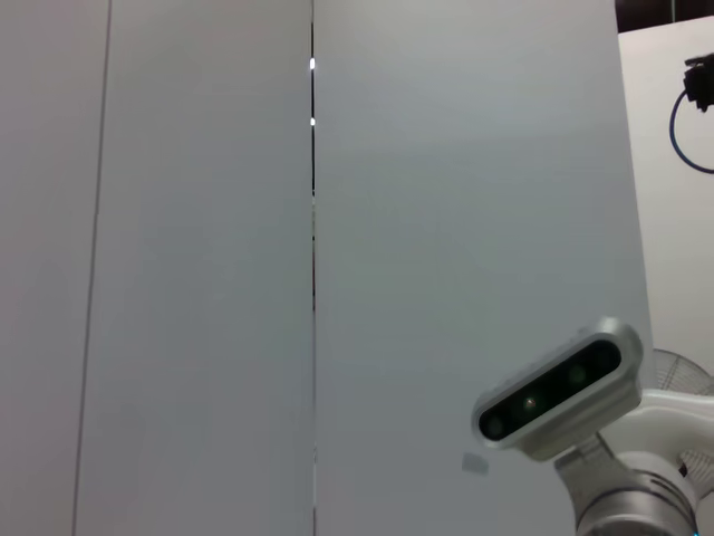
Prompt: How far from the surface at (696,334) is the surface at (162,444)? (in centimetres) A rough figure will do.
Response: 211 cm

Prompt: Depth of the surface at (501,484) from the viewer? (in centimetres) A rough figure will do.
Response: 80 cm

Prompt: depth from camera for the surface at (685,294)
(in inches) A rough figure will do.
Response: 89 in

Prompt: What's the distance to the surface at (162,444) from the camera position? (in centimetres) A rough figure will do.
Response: 58 cm

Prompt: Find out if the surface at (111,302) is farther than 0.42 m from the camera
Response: yes

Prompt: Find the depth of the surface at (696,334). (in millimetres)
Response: 2244 mm

